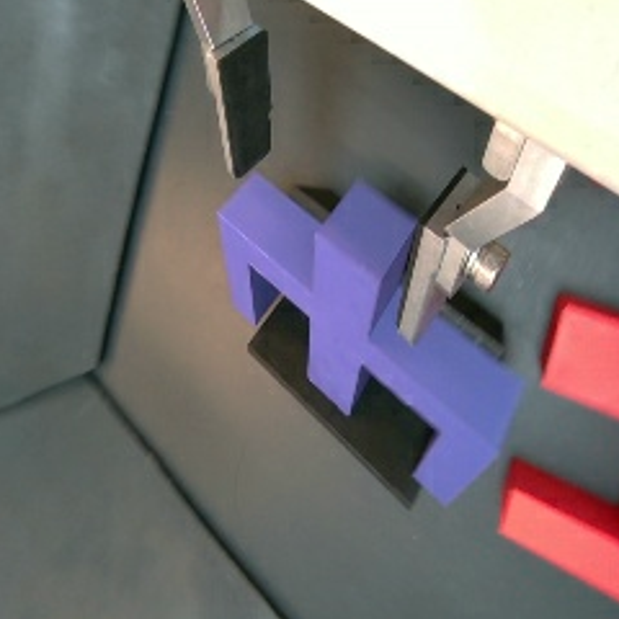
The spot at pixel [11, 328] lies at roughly 13.2 inches from the camera.
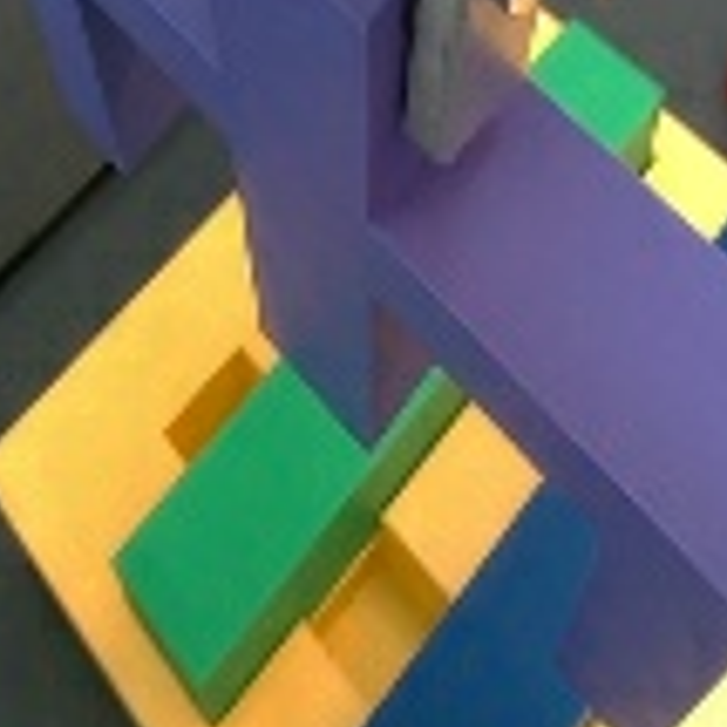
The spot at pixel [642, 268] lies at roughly 5.8 inches from the camera.
